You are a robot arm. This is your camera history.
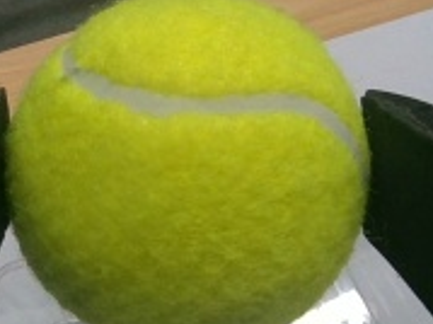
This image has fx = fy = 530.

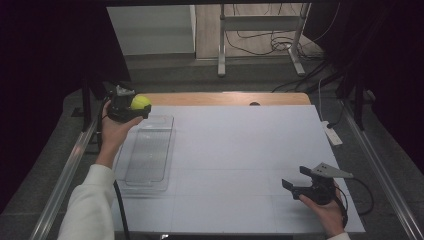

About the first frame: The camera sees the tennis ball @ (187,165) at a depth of 6 cm.
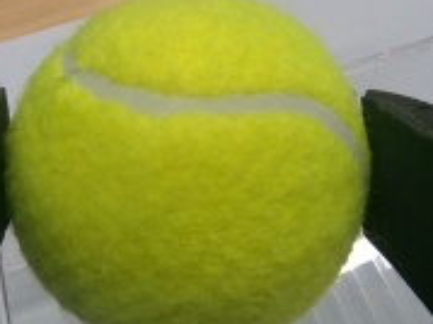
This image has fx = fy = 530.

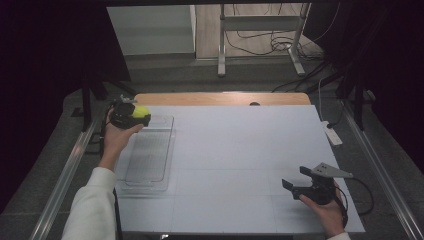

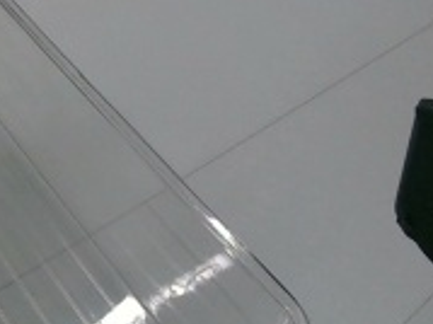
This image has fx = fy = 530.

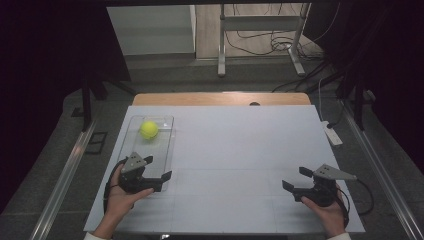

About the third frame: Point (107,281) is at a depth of 7 cm.
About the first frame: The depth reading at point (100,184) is 7 cm.
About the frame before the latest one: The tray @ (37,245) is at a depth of 18 cm.
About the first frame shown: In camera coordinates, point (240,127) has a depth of 6 cm.
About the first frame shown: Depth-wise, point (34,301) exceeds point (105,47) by 18 cm.
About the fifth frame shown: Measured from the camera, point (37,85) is 22 cm away.
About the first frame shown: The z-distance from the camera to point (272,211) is 7 cm.
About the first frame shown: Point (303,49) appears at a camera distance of 8 cm.
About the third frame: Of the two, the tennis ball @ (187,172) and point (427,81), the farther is point (427,81).
